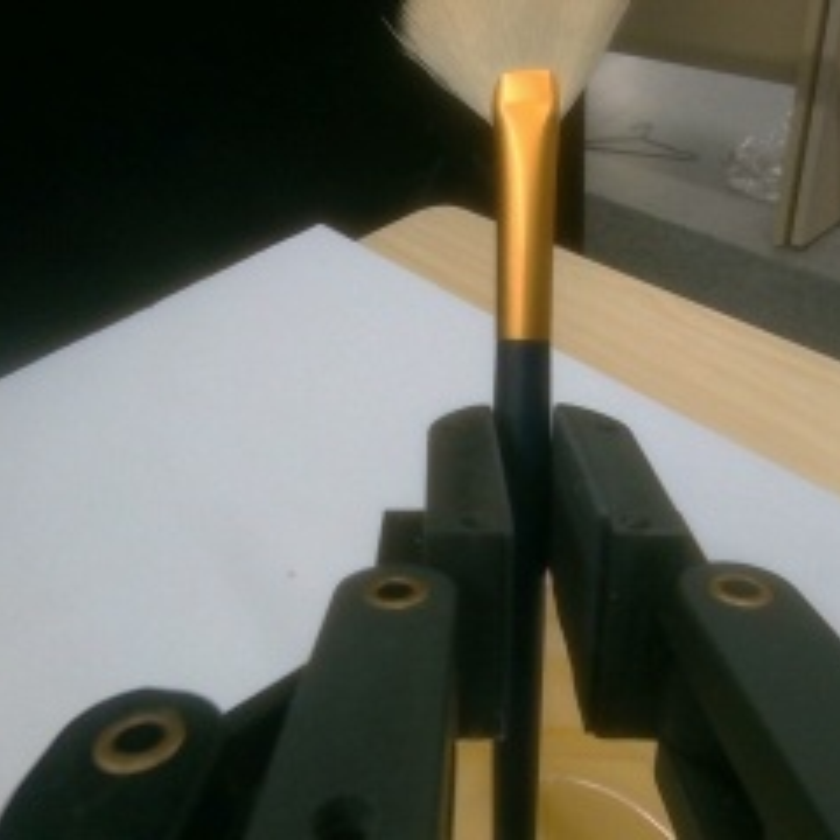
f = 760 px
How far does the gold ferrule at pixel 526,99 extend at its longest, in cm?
close to 3.0 cm
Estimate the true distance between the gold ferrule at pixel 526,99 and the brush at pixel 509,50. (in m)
It comes to 0.007 m.
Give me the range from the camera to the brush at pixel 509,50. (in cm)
The brush at pixel 509,50 sits about 8.7 cm away.
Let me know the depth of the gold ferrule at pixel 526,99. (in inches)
Depth: 3.3 in.
